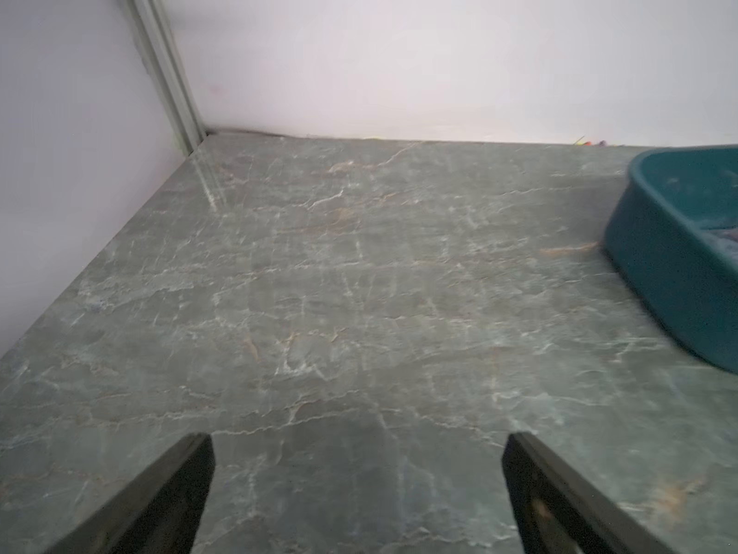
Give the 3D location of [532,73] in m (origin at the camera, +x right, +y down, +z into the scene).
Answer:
(0.200, -0.235, 0.392)

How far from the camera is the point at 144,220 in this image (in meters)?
0.323

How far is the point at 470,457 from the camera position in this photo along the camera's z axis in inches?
7.04

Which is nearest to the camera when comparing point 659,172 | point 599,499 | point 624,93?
point 599,499

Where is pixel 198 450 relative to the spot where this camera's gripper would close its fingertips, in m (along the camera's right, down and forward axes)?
(-0.043, -0.003, -0.009)

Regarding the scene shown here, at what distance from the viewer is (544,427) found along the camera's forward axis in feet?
0.622

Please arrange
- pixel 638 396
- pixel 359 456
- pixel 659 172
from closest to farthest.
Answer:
1. pixel 359 456
2. pixel 638 396
3. pixel 659 172

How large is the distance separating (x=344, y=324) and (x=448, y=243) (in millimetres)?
126

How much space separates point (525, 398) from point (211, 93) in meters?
0.508

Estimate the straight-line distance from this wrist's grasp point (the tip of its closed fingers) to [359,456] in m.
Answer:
0.094

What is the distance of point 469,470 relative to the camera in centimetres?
17.5

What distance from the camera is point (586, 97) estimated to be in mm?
404

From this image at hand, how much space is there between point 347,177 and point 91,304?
277 millimetres

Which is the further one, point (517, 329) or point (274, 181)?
point (274, 181)

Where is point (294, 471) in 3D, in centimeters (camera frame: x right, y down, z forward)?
(-4.2, 10.1, 17.2)

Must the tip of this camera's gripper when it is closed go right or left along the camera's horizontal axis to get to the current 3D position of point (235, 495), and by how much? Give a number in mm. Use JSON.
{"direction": "left", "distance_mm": 66}

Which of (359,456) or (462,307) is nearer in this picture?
(359,456)

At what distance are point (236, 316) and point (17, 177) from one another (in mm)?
218

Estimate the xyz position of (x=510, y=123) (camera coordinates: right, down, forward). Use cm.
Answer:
(19.0, -19.4, 43.1)

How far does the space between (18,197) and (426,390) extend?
0.357m

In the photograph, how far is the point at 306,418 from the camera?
190mm

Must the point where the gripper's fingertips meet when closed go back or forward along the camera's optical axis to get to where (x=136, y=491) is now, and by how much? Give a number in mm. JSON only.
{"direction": "back", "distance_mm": 30}

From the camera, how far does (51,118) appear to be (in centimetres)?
26.7

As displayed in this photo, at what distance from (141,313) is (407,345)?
0.214 meters

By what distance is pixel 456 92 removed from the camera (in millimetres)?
412

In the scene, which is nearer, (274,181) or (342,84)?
(274,181)

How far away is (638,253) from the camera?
0.830 ft
